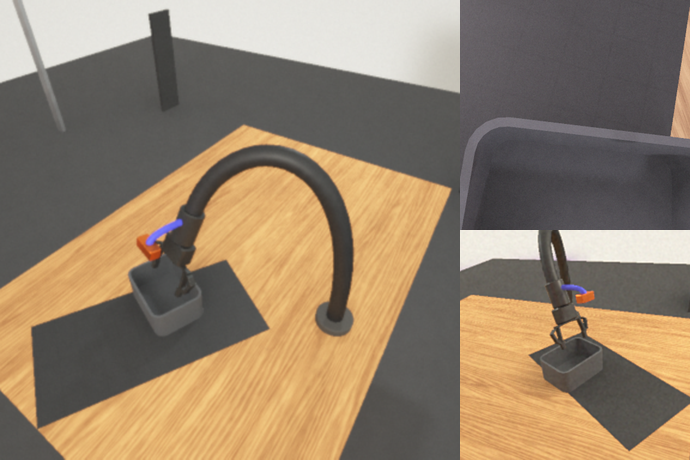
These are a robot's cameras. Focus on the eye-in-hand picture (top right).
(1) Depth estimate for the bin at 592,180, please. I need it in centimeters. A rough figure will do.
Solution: 24
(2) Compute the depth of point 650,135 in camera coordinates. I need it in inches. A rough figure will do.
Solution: 7
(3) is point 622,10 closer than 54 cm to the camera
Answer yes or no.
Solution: Yes
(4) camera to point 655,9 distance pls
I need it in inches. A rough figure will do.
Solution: 11
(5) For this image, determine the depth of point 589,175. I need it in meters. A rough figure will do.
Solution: 0.24
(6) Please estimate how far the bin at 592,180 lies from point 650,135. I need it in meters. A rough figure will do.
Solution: 0.08
